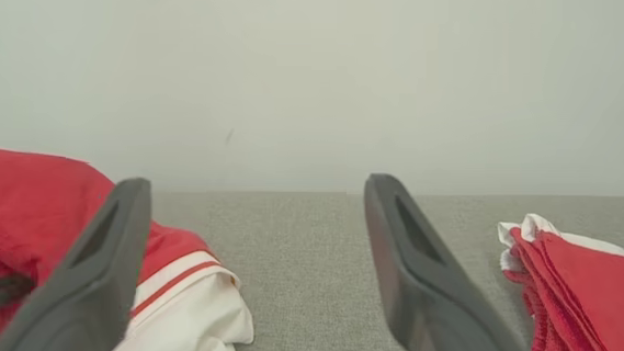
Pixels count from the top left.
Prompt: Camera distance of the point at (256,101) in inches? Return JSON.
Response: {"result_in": 24.3}

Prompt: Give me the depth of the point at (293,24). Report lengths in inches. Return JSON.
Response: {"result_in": 22.9}

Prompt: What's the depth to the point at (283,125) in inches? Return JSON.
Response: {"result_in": 24.7}

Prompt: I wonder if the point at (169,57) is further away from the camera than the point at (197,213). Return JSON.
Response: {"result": true}

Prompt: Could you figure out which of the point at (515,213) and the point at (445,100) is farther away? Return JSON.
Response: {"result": "point at (445,100)"}

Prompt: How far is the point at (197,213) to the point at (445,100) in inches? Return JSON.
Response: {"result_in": 12.4}

